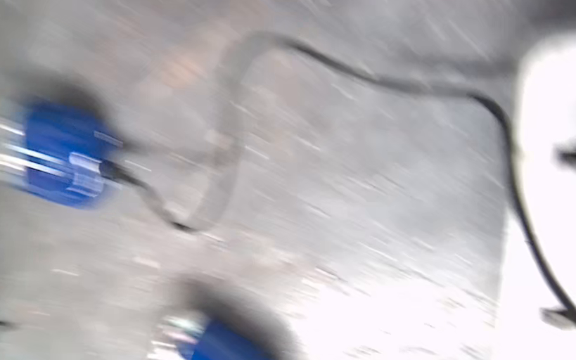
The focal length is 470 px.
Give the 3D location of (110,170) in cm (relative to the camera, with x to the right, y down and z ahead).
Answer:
(-10.3, -0.6, 26.2)

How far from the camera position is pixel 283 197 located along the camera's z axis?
246 millimetres

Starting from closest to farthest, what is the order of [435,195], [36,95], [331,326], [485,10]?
[485,10], [435,195], [331,326], [36,95]

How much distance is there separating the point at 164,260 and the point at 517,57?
18.8cm

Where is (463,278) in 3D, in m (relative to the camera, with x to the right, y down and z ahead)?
(0.067, 0.039, 0.229)

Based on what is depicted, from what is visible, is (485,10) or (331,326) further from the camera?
(331,326)

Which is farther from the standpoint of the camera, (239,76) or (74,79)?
(74,79)

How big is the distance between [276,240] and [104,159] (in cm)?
10.4

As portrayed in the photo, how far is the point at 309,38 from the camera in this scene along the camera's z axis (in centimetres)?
22.2

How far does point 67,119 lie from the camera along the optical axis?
248mm

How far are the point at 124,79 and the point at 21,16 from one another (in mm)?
88

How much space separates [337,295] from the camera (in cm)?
25.1

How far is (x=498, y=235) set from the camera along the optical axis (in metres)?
0.221

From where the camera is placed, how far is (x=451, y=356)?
0.786 feet

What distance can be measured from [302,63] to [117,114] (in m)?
0.111

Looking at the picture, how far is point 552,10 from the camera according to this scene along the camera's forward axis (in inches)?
7.76

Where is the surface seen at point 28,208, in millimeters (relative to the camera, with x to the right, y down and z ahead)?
(-190, 19, 313)

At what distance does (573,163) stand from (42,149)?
0.236 meters

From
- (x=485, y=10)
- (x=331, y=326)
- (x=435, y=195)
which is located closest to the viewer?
(x=485, y=10)

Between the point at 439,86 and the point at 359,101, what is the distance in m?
0.029

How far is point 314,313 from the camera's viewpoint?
0.844 feet

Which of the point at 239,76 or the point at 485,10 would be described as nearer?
the point at 485,10

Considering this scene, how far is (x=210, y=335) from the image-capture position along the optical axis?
25.2 cm
